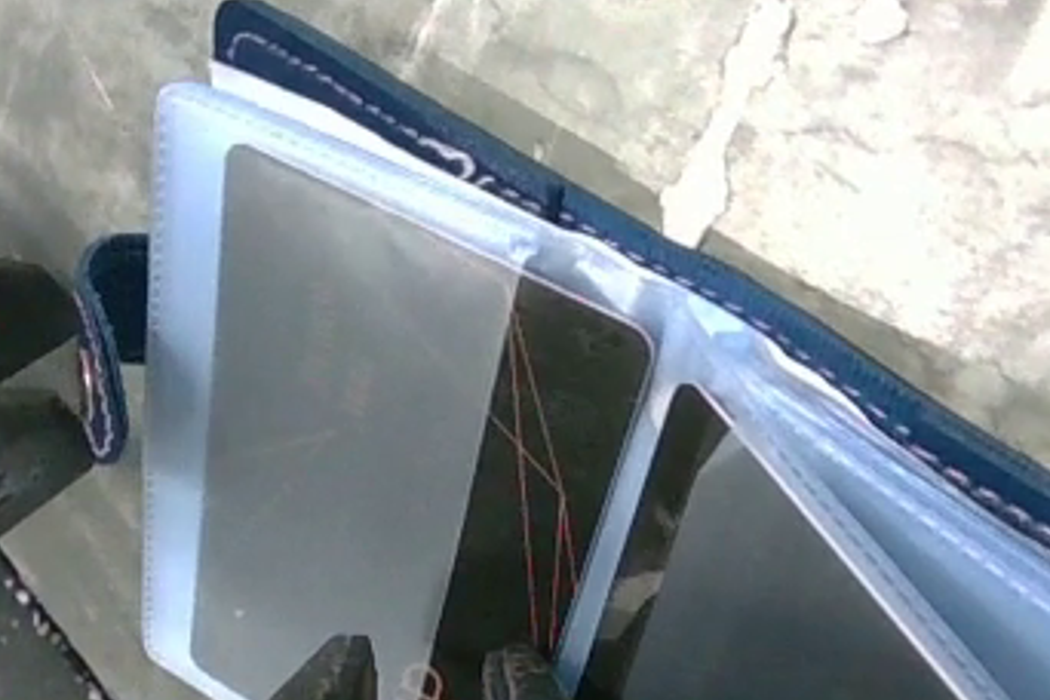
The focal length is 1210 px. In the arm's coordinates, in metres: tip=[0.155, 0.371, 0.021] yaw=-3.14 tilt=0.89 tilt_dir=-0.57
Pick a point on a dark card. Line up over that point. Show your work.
Dark card: at (548, 489)
Where the gripper would land: (467, 645)
Gap right in the picture: about 0.011 m
Gap up in the picture: about 0.025 m
Picture right, in the arm's axes = (cos(yaw), sin(yaw)) = (cos(-3.14), sin(-3.14)) = (-1.000, -0.002)
Picture up, in the arm's axes = (-sin(yaw), cos(yaw)) = (0.002, -1.000)
Move = gap right * picture right + gap up * picture up = 0.011 * (-1.000, -0.002) + 0.025 * (0.002, -1.000) = (-0.011, -0.025) m
New position = tip + move = (0.155, 0.371) + (-0.011, -0.025) = (0.144, 0.346) m
Length of the move = sqrt((-0.011)^2 + (-0.025)^2) = 0.027 m
Lined up already (within 0.02 m)? 0.027 >= 0.02, so no
